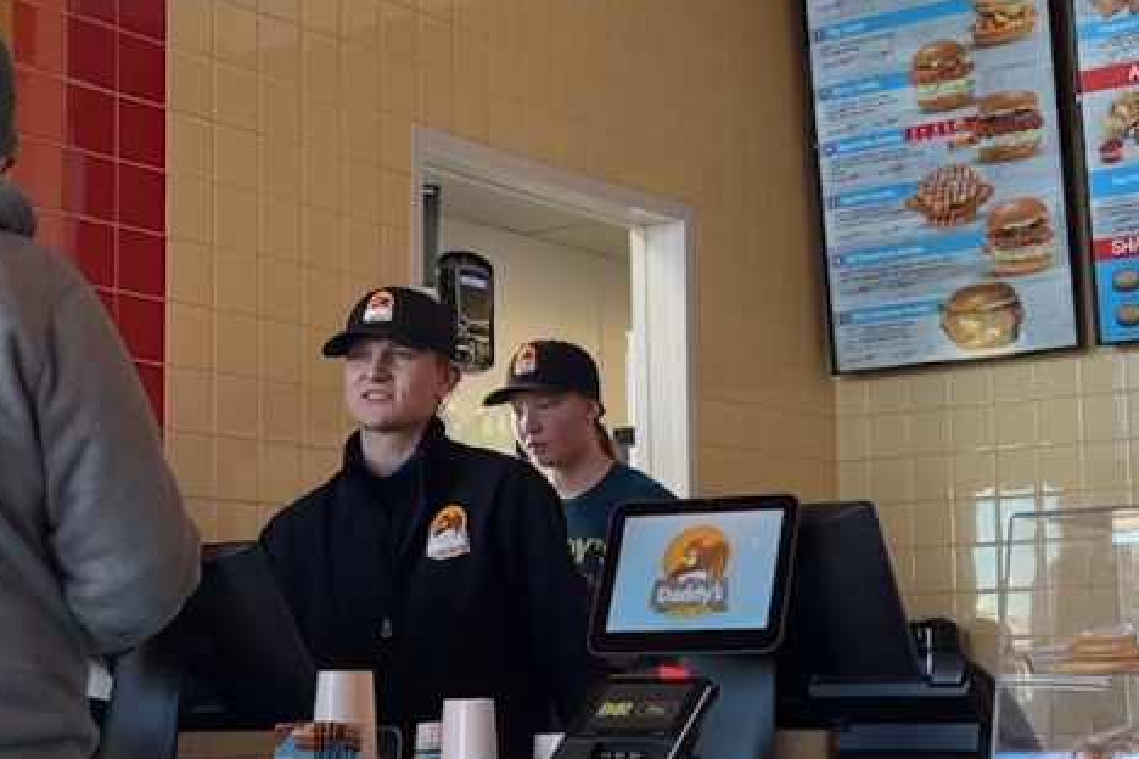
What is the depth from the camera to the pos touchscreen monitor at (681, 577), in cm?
271.5
